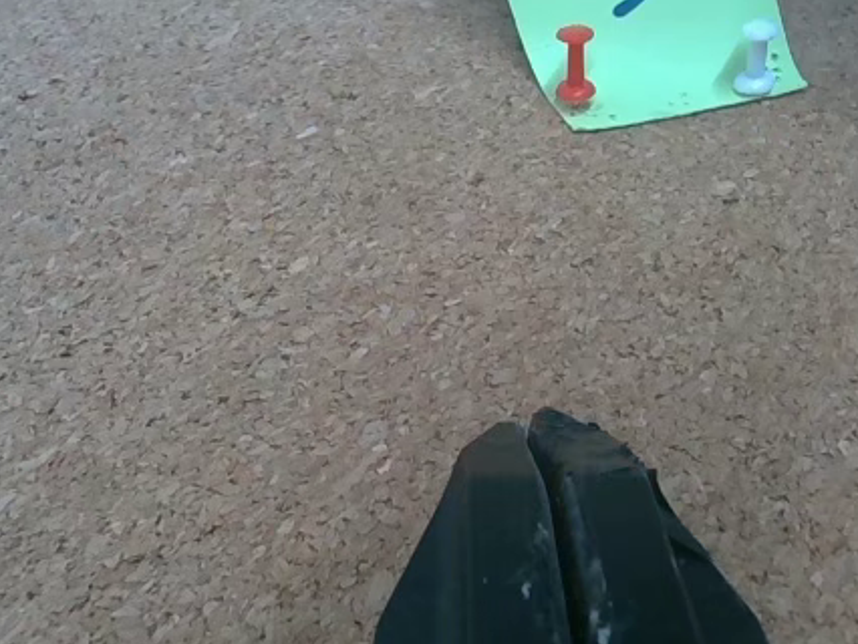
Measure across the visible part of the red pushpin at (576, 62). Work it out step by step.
Physical size ~ 1.5 cm
Endpoints: (576, 25), (576, 107)
Size in the image = 107 - 25 = 82 px
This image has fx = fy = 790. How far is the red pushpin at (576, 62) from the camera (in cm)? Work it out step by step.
Depth = focal length * physical size / size in the image = 790 * 1.5 / 82 = 14.5 cm
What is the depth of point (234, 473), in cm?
10.3
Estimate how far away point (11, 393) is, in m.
0.111
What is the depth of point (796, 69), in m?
0.162
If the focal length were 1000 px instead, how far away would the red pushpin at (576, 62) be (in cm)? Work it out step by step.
Depth = focal length * physical size / size in the image = 1000 * 1.5 / 82 = 18.3 cm
